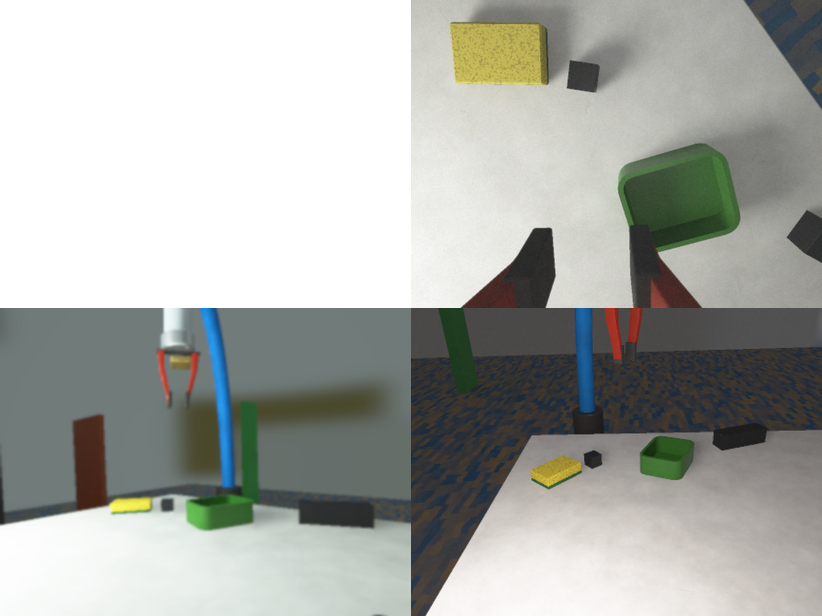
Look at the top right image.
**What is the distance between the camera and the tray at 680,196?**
about 348 millimeters

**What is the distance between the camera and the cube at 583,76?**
about 299 millimeters

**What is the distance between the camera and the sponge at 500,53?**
about 299 millimeters

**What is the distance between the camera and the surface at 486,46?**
about 298 millimeters

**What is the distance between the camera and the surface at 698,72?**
about 323 millimeters

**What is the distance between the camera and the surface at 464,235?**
about 368 millimeters

